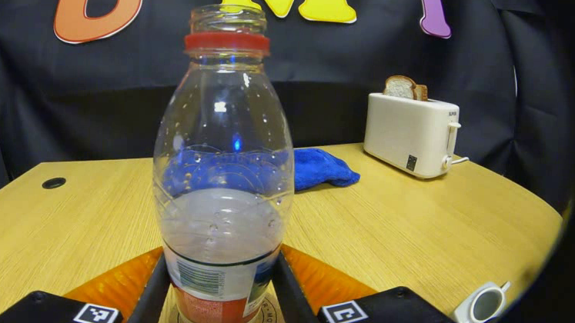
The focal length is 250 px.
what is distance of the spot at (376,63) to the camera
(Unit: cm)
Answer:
52.8 cm
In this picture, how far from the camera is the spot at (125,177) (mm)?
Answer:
360 mm
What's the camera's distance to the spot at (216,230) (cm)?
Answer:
8.7 cm
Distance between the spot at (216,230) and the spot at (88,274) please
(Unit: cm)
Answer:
18.6 cm
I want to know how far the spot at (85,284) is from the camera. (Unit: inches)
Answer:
2.7 in
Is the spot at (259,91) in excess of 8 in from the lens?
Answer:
no
